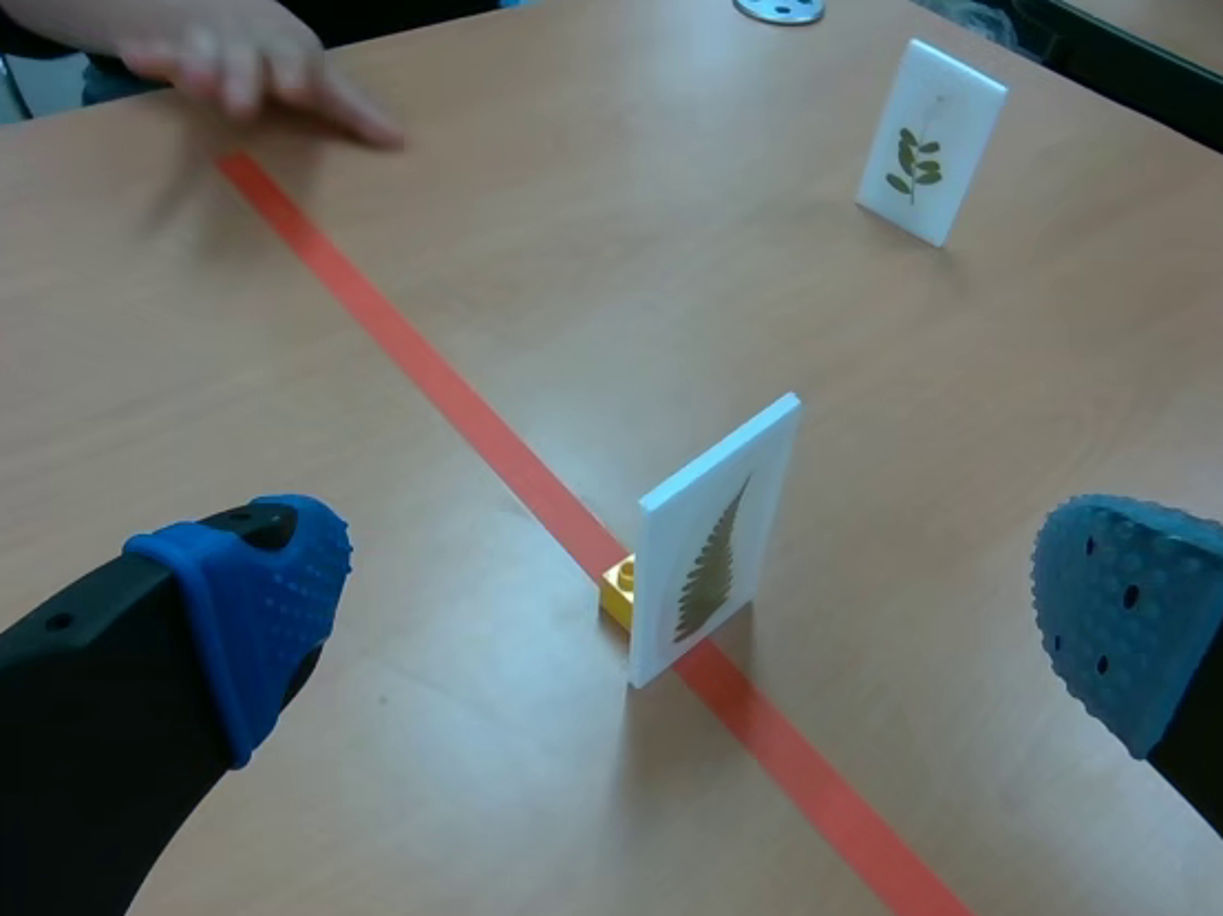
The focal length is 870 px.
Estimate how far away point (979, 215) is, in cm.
53.6
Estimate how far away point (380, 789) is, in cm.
28.5
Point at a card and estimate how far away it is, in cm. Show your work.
Location: (941, 111)
Endpoints: (893, 222), (961, 62)
Size in the image = √((961 − 893)² + (222 − 62)²) = 174 px
Actual size ≈ 9.3 cm
Distance from the camera = focal length × actual size / size in the image = 870 × 9.3 / 174 = 46.5 cm
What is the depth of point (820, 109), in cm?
60.1
